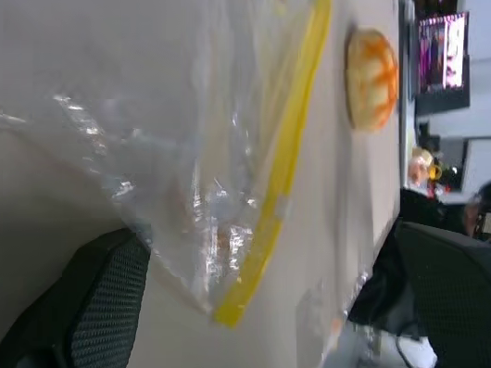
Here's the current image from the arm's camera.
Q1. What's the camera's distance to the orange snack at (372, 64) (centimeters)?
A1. 31.2 centimeters

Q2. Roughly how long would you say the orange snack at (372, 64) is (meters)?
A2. 0.086 meters

